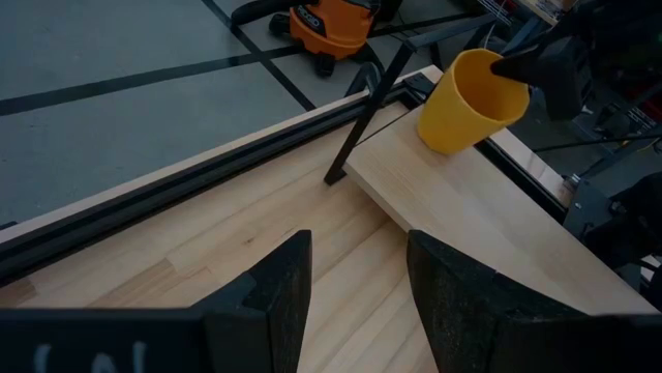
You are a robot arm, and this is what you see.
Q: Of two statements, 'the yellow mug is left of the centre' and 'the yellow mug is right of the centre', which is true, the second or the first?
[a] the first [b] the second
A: b
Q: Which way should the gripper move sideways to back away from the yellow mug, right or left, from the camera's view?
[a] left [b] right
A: a
